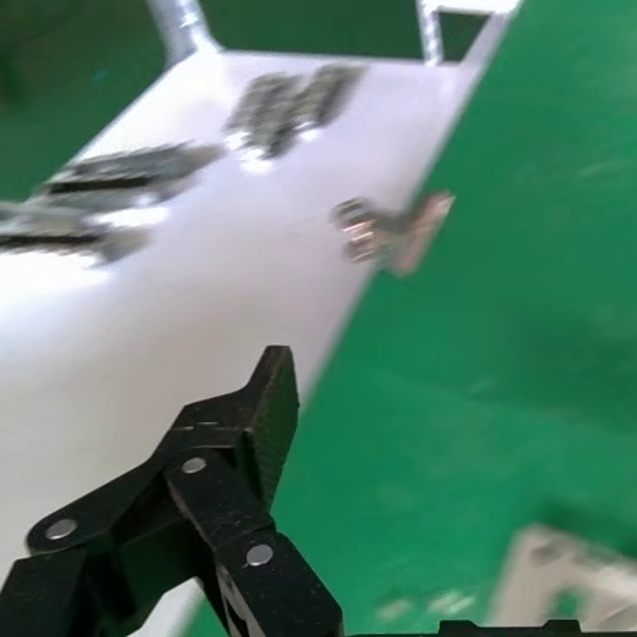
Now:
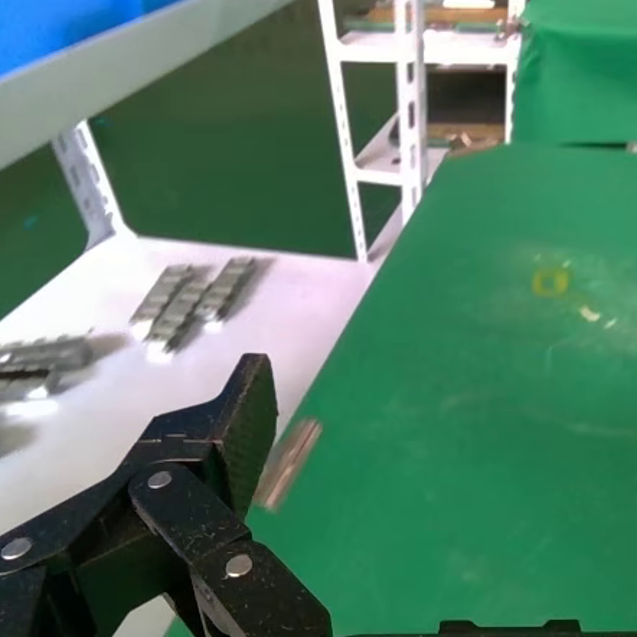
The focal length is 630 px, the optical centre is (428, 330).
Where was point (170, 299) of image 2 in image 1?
[262, 107]
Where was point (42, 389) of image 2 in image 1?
[148, 196]
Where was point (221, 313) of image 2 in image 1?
[318, 118]
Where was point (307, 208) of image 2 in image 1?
[375, 50]
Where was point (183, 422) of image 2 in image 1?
on the gripper
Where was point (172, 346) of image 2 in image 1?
[271, 153]
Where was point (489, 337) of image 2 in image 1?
[623, 111]
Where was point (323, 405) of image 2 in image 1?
[447, 181]
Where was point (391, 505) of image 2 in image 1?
[530, 272]
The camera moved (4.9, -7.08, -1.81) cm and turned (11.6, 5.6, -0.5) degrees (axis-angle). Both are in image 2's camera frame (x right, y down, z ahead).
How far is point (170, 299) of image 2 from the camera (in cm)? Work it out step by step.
Match in image 1: (262, 107)
Lens distortion: small
Corrected for the turn = (262, 107) rotated by (-11.6, -5.6, 0.5) degrees = (206, 237)
Disparity in y = 237 − 299 = -62 px
Pixels from centre = 237 − 330 = -93 px
Depth = (focal length × move down − pixels from centre × move ahead) ÷ disparity = (630 × (-7.08) − (-93) × (-1.81)) ÷ (-62) = (-4460.4 − 168.33) ÷ (-62) = -4628.73 ÷ (-62) = 74.7 cm
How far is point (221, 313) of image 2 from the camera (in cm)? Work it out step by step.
Match in image 1: (318, 118)
Lens distortion: small
Corrected for the turn = (318, 118) rotated by (-11.6, -5.6, 0.5) degrees = (261, 249)
Disparity in y = 249 − 313 = -64 px
Pixels from centre = 249 − 330 = -81 px
Depth = (focal length × move down − pixels from centre × move ahead) ÷ disparity = (630 × (-7.08) − (-81) × (-1.81)) ÷ (-64) = (-4460.4 − 146.61) ÷ (-64) = -4607.01 ÷ (-64) = 72.0 cm
